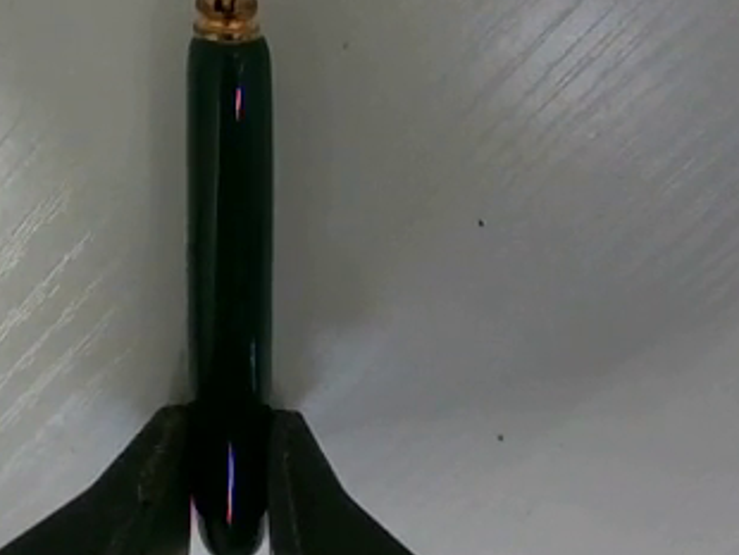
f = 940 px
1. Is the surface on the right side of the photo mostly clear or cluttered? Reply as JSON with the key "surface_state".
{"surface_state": "clear"}
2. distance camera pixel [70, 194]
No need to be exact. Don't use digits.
Thirteen centimetres
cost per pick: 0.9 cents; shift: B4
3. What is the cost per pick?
0.9 cents
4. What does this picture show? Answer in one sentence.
A slim, glossy dark green object with a gold-coloured fitting lies between the dark jaws of a gripper, over a pale surface.
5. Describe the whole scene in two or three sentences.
A pale grey-white surface with faint wood-grain streaks and a few tiny dark specks fills the view. On the left, a shiny dark green rod-like object with a gold-coloured fitting at its top runs up the picture. The black jaws of a gripper sit on either side of its lower end.
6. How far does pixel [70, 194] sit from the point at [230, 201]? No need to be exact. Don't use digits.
Two centimetres
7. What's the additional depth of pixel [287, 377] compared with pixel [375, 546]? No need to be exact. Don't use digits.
Six centimetres
